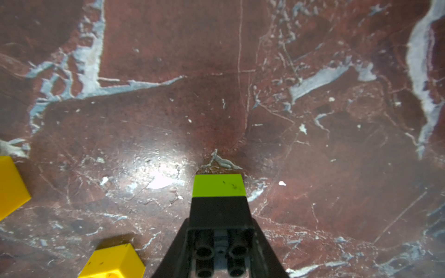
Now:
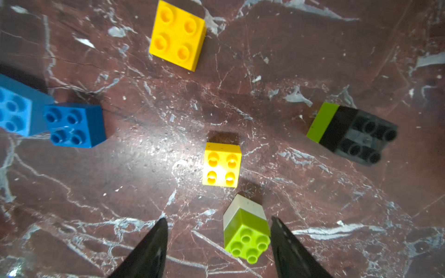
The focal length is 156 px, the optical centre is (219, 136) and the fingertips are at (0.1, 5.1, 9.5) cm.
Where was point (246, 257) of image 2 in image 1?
out of view
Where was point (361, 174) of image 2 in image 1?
[287, 225]
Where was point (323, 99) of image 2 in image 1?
[194, 173]
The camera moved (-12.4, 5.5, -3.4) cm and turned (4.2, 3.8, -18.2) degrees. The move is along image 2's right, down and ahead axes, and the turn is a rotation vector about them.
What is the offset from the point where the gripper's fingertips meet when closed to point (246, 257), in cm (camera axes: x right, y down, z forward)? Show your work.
Match in image 1: out of view, so can't triangulate
Depth by eye ≈ 13.8 cm
Right of the camera ≈ 2.5 cm
Down from the camera ≈ 10.0 cm
From the fingertips = (right, down, depth) - fingertips = (2.5, 10.0, 13.8) - (0.1, 5.1, 9.5) = (2.4, 4.9, 4.3) cm
Between the fingers? no
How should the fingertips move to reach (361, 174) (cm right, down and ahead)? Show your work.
Match in image 1: (287, 225)
Lens distortion: small
With the camera's turn undone = (287, 225) rotated by (-4.2, -3.8, 18.2) degrees = (245, 255)
Shift in x = 245 - 361 = -116 px
Pixels from centre = 245 - 219 = 26 px
Depth = (focal length · move right - pixels from centre · move ahead) / shift = (156 · (-12.4) - 26 · (-3.4)) / (-116) = (-1934.4 - (-88.4)) / (-116) = -1846 / (-116) = 15.9 cm
Right of the camera ≈ 14.5 cm
Down from the camera ≈ 3.6 cm
From the fingertips = (right, down, depth) - fingertips = (14.5, 3.6, 15.9) - (0.1, 5.1, 9.5) = (14.4, -1.5, 6.4) cm
Between the fingers? no
